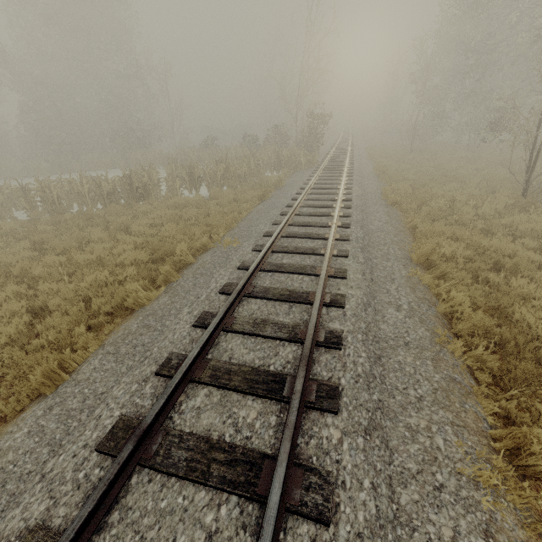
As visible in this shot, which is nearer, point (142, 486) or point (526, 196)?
point (142, 486)

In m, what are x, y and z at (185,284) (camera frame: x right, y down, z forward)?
(-1.99, 0.30, 6.27)

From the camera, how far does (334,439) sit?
9.58 ft

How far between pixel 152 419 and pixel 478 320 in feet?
16.5

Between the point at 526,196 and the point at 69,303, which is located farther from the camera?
the point at 526,196

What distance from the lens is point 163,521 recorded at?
2.40 meters

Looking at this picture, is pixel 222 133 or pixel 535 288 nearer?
pixel 535 288

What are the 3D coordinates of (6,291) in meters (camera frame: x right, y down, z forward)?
(-6.06, 0.48, 6.21)

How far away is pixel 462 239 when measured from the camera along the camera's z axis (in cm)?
787

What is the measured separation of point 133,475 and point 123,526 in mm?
402

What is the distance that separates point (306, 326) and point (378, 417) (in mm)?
1640

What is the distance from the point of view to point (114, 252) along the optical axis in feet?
26.6

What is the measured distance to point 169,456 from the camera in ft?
9.24

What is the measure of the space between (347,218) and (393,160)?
14.9m

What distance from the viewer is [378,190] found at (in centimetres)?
1305

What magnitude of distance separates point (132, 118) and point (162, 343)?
1341 inches

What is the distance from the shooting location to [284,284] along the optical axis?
18.8 ft

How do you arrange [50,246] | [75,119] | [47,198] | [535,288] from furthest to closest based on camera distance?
[75,119]
[47,198]
[50,246]
[535,288]

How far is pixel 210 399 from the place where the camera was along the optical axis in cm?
343

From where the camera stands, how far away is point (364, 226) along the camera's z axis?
8.67 metres

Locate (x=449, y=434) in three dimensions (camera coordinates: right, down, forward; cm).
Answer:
(201, 185, 306)

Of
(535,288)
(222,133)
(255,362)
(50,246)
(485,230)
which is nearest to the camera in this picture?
(255,362)
